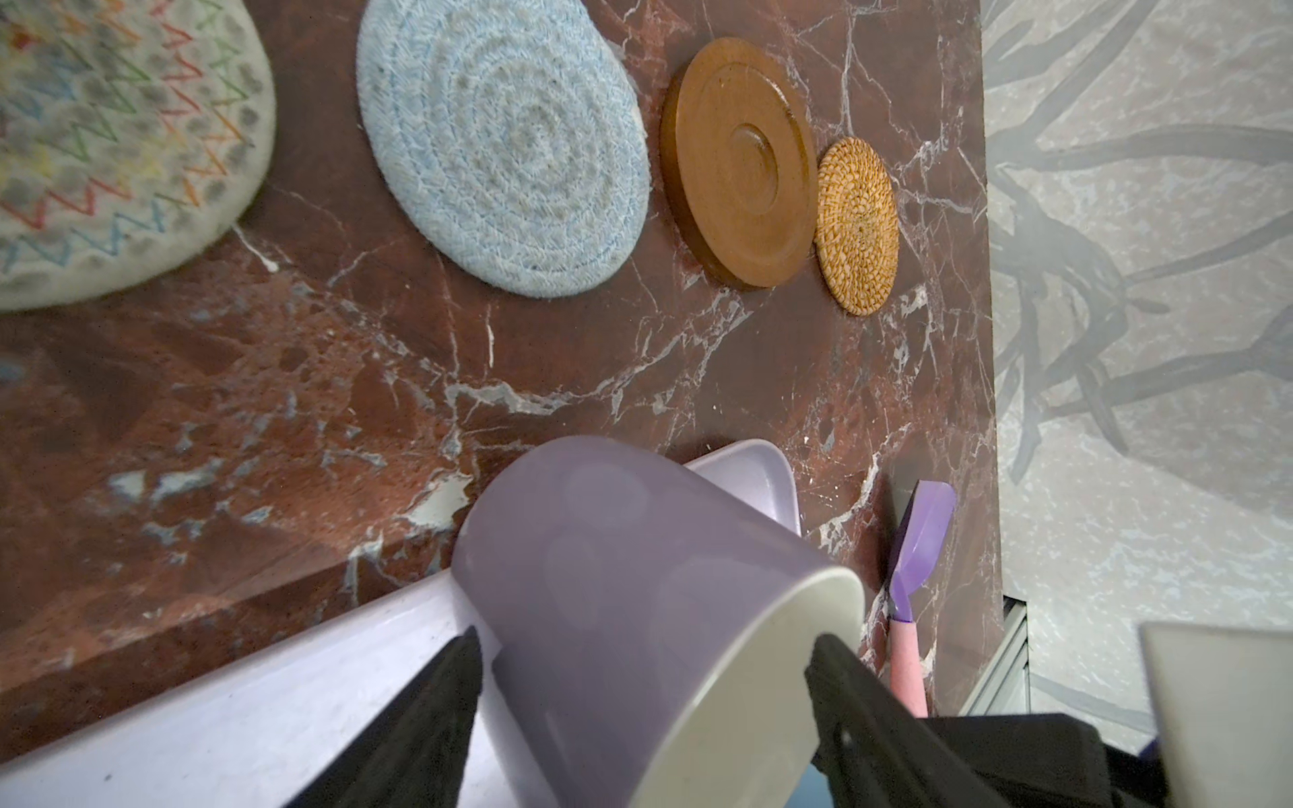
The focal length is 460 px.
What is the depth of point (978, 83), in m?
0.446
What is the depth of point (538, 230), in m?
0.162
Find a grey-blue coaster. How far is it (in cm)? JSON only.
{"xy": [495, 88], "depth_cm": 15.2}
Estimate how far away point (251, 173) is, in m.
0.114
